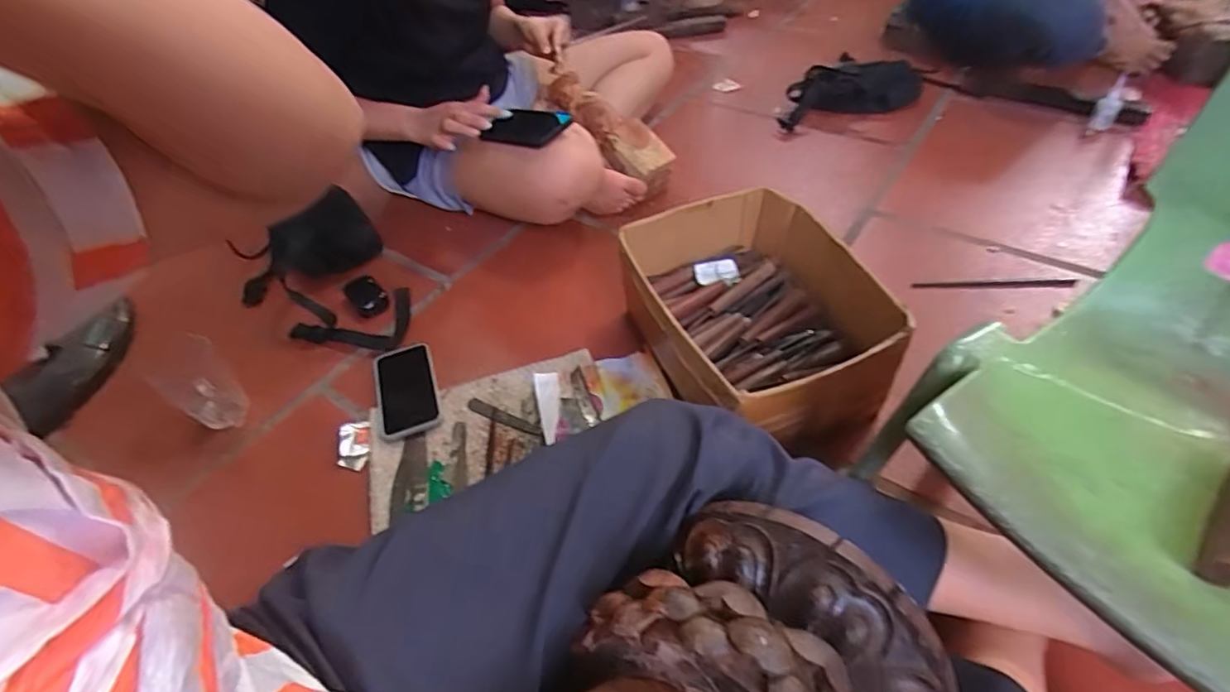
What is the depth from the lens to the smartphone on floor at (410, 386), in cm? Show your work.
Edges: (401, 348), (411, 435)
Actual size across the view ≈ 12.0 cm
Size in pixels = √((411 − 401)² + (435 − 348)²) = 88 px
Focal length ≈ 580 px
Distance = focal length × actual size / size in pixels = 580 × 12.0 / 88 = 79.1 cm
